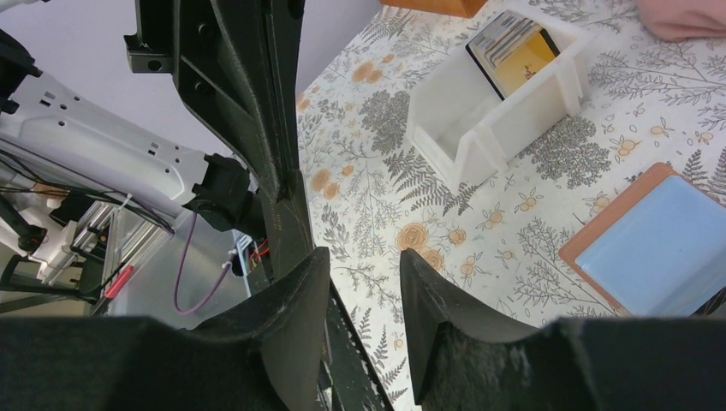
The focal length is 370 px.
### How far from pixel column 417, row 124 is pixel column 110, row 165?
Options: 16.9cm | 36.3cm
36.3cm

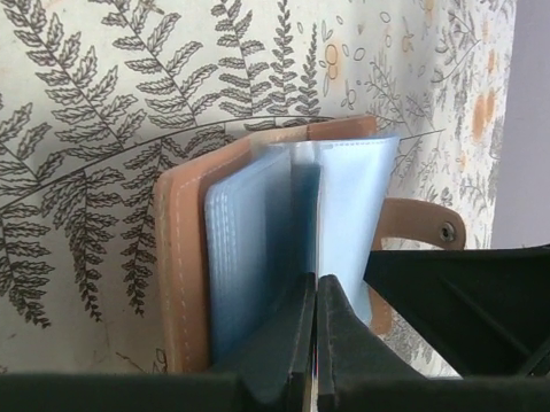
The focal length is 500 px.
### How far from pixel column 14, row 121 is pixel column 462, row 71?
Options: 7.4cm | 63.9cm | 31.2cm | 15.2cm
31.2cm

